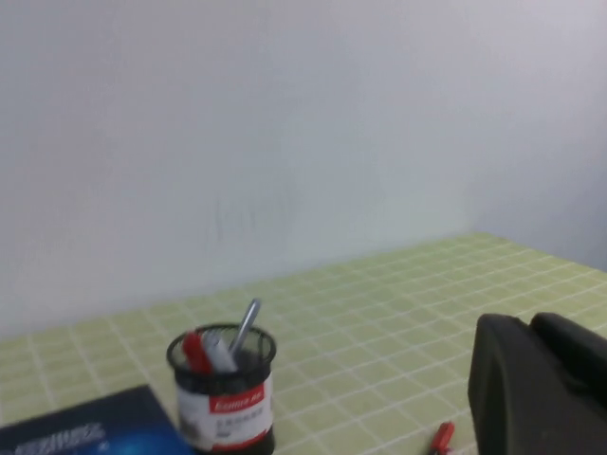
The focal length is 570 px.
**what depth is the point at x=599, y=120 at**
119.1 centimetres

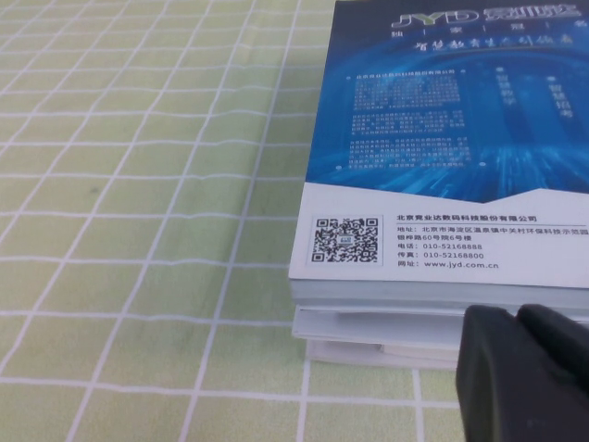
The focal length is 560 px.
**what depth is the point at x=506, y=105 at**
29.8 centimetres

